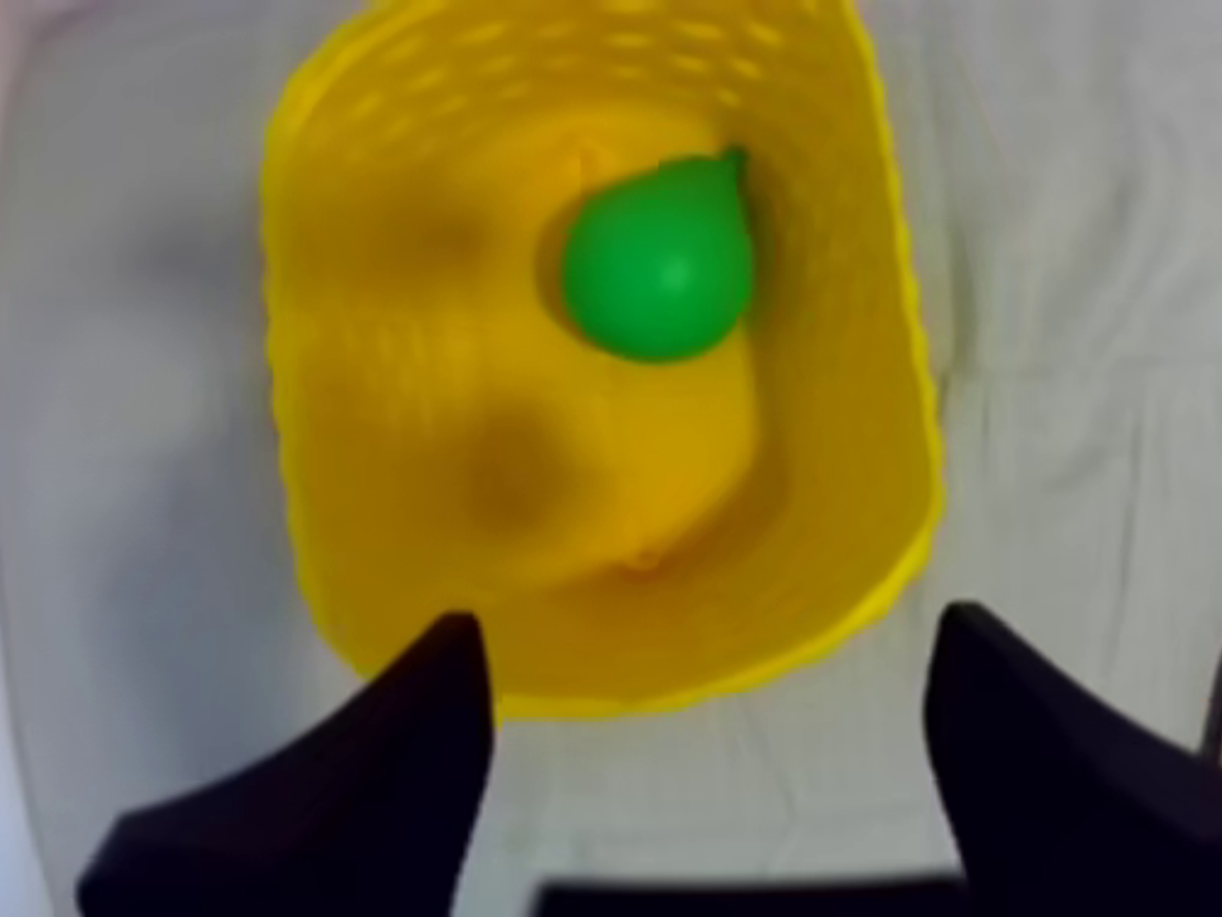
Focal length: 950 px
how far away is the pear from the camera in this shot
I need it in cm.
I'd say 31.3 cm.
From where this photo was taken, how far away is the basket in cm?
Somewhere near 30.7 cm.
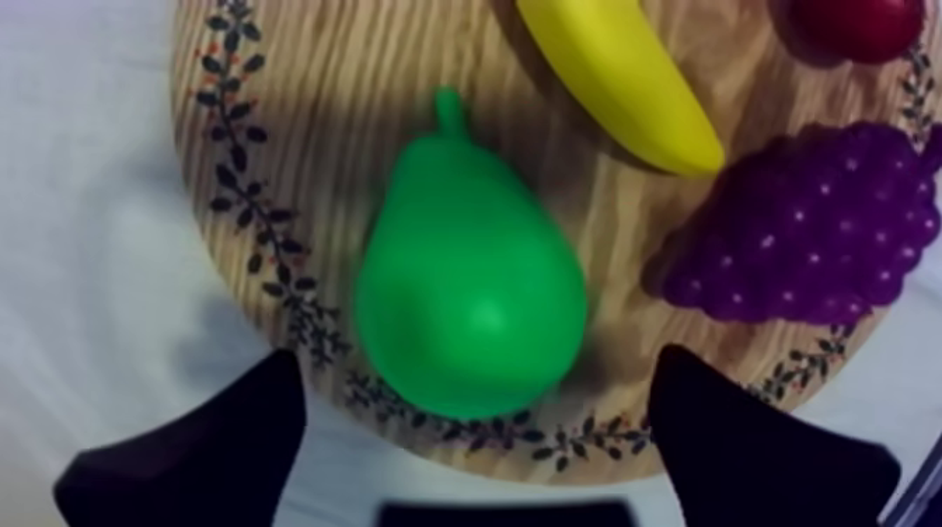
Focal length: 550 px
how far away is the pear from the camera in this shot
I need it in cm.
I'd say 13.6 cm.
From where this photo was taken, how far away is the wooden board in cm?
Somewhere near 16.9 cm.
